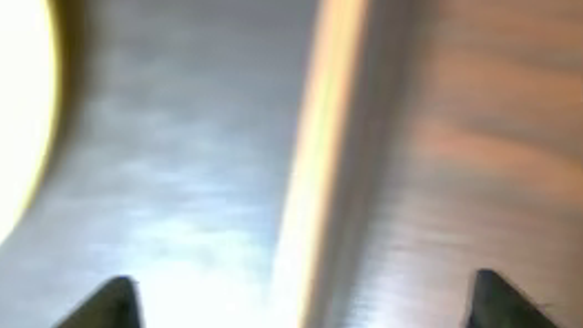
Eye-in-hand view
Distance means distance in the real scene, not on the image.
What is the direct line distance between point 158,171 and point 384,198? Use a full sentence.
The straight-line distance between point 158,171 and point 384,198 is 8.0 centimeters.

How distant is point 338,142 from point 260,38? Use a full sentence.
From point 260,38 to point 338,142 it is 4.3 centimeters.

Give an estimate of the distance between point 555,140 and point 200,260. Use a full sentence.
The distance separating point 555,140 and point 200,260 is roughly 12.8 centimeters.

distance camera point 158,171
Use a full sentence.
The camera's distance to point 158,171 comes out to 25.7 centimeters.

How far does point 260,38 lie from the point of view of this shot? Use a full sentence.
Seen from the camera, point 260,38 lies at a depth of 23.6 centimeters.

